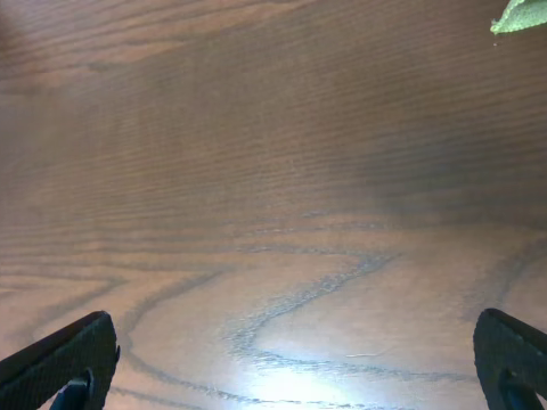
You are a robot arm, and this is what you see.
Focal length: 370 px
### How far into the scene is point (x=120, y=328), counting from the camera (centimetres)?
26.8 centimetres

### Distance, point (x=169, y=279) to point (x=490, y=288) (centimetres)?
19.9 centimetres

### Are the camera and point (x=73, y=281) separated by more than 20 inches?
no

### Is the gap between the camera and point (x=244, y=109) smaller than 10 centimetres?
no

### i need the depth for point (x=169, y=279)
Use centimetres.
26.0 centimetres

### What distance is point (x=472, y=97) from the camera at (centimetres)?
20.4 centimetres

